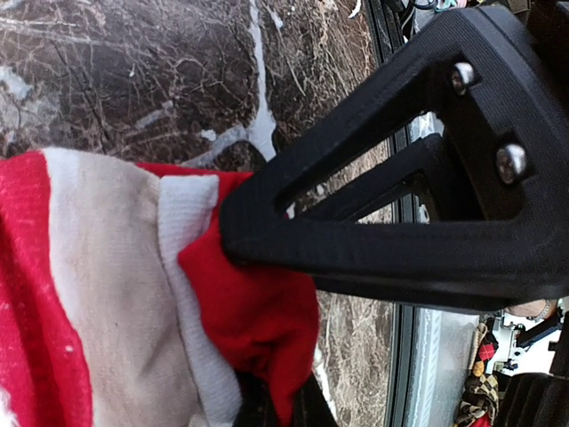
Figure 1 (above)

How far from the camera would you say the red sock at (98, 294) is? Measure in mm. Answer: 58 millimeters
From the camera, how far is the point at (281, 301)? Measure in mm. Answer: 76 millimeters
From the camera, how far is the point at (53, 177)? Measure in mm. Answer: 55 millimeters
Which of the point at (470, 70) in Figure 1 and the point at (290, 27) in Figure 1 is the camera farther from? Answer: The point at (290, 27) in Figure 1
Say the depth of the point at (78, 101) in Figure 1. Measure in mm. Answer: 62 millimeters
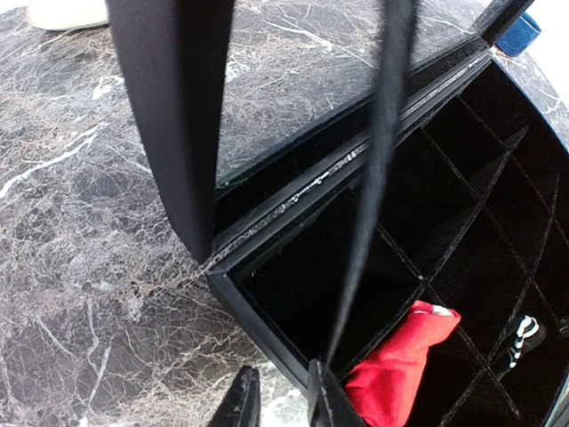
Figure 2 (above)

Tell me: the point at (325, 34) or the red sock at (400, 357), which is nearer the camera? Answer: The red sock at (400, 357)
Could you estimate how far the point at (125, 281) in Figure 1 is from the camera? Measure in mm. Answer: 65 millimeters
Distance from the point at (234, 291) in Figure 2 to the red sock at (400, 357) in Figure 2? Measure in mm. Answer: 101 millimeters
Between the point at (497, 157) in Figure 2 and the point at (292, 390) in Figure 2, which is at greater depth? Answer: The point at (497, 157) in Figure 2
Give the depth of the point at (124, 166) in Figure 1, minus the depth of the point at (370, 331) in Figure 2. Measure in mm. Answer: -87 millimeters
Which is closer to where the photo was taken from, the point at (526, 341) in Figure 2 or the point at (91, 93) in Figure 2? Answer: The point at (526, 341) in Figure 2
